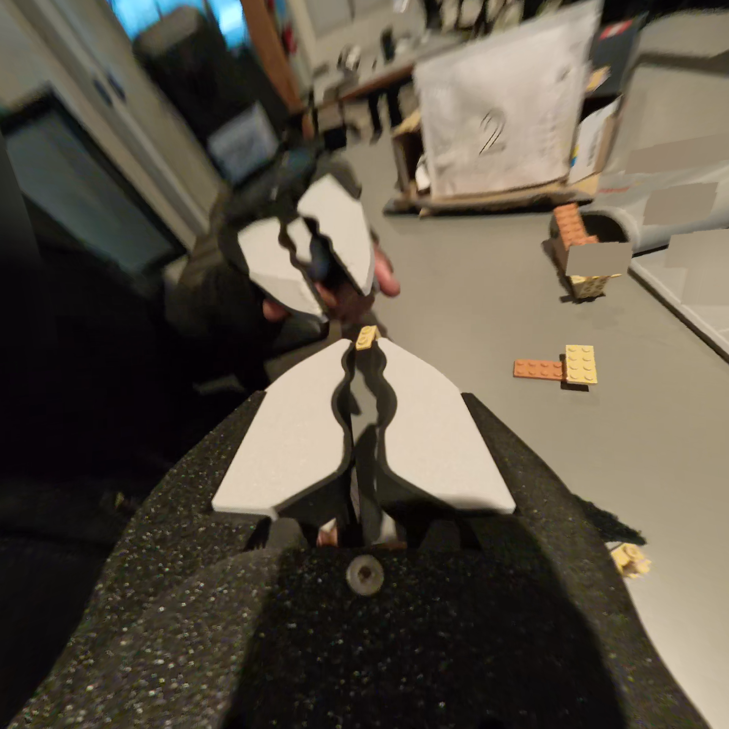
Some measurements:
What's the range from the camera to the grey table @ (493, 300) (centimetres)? 28.5
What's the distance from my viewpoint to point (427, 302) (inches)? 12.2
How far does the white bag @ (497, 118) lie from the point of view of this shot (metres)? 0.345
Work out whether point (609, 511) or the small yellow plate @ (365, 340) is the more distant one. point (609, 511)
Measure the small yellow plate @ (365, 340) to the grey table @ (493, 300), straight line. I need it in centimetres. 19.6
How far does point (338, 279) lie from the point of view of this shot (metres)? 0.227
